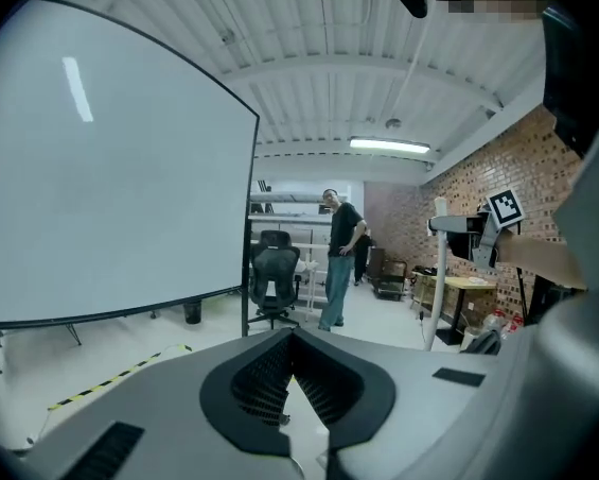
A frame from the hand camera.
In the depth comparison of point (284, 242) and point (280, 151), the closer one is point (284, 242).
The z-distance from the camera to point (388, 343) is 150 centimetres.
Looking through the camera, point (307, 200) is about 292 centimetres away.
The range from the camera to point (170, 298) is 41 centimetres.
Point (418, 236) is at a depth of 314 centimetres.
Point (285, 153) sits 291 centimetres from the camera.
